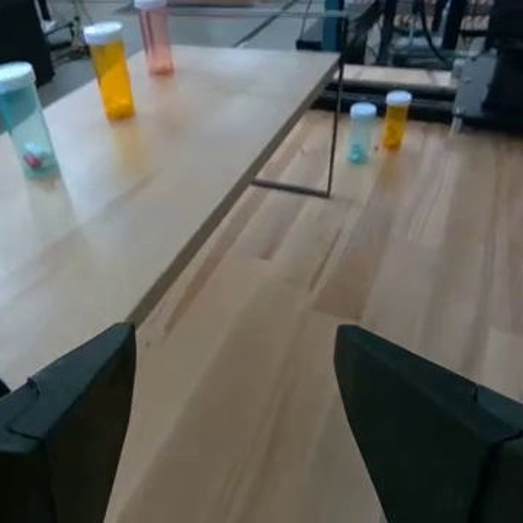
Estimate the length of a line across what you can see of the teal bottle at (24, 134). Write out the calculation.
Real size ≈ 6.5 cm
Endpoints: (6, 64), (35, 177)
Size in the image = √((35 − 6)² + (177 − 64)²) = 117 px
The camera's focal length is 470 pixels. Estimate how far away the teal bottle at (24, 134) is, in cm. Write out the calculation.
Depth = focal length × real size ÷ size in the image = 470 × 6.5 ÷ 117 = 26.1 cm
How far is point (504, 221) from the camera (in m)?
0.441
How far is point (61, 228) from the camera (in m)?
0.243
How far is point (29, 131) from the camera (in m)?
0.280
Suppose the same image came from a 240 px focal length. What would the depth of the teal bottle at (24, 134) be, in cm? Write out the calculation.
Depth = focal length × real size ÷ size in the image = 240 × 6.5 ÷ 117 = 13.3 cm
